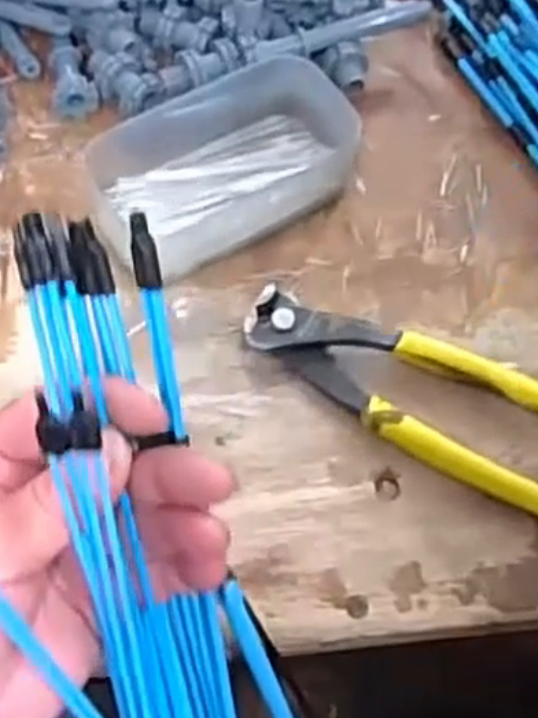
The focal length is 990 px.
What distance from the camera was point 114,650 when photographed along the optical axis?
303mm

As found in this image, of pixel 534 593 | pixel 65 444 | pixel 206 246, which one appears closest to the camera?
pixel 65 444

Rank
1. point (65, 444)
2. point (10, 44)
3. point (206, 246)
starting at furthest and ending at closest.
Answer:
point (10, 44)
point (206, 246)
point (65, 444)

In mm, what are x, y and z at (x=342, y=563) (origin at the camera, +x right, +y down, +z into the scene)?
(28, 77, 374)

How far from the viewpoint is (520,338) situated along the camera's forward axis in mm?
432

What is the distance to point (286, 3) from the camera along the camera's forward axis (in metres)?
0.483

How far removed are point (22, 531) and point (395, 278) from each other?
0.755ft

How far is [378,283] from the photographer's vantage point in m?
0.439

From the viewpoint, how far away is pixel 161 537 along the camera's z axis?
29.1 centimetres

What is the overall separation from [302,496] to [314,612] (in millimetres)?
46

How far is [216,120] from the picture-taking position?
465 mm

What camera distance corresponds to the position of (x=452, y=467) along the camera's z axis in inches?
15.40

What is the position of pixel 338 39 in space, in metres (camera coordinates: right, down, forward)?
(0.033, -0.153, 0.479)

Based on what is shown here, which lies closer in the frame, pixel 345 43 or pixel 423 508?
pixel 423 508

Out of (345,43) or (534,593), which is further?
(345,43)

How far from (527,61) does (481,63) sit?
2.7 centimetres

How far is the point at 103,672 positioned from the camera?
1.006 feet

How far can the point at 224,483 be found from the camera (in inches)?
10.78

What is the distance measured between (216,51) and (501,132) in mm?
144

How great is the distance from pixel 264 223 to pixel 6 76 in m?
0.154

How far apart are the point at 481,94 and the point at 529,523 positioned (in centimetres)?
22.1

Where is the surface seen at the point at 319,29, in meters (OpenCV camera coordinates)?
(0.024, -0.156, 0.476)

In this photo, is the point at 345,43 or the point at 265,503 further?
the point at 345,43
